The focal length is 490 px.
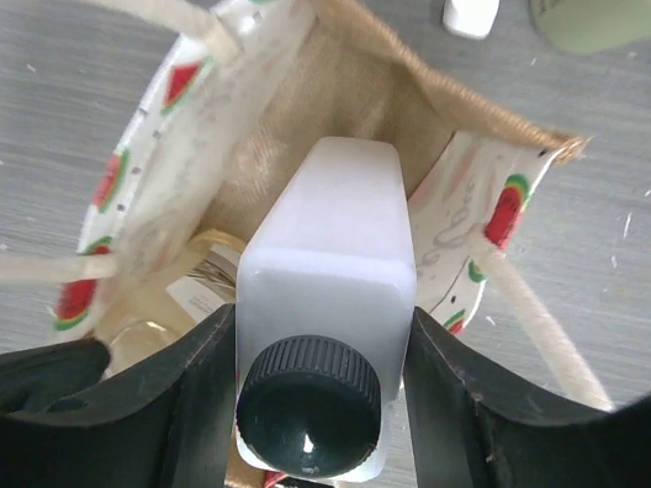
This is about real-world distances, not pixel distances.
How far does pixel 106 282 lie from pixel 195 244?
97 millimetres

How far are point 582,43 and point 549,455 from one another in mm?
301

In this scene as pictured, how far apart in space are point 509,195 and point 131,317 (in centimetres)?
17.2

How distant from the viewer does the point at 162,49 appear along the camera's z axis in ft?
1.070

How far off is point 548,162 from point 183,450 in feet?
0.526

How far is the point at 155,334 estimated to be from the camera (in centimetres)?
21.1

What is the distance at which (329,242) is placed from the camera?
132 mm

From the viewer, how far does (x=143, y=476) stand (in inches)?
2.77

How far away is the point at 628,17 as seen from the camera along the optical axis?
22.0 centimetres

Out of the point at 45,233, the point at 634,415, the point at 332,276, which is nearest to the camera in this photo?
the point at 634,415

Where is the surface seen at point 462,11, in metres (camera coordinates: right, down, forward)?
(0.081, -0.136, 0.286)

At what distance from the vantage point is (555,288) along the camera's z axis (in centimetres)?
34.8

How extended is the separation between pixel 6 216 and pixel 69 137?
82mm

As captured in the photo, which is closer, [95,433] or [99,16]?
[95,433]

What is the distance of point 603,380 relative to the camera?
14.28 inches

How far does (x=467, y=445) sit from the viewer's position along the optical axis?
76mm

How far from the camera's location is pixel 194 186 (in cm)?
28.0

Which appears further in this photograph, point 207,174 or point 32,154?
point 32,154

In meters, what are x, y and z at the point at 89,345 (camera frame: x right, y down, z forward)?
(-0.096, 0.041, 0.195)

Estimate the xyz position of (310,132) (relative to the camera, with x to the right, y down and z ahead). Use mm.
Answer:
(-10, -76, 331)

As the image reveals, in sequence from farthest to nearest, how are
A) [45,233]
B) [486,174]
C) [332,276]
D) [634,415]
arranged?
[45,233], [486,174], [332,276], [634,415]

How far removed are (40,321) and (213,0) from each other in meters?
0.277

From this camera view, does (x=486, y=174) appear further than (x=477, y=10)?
No
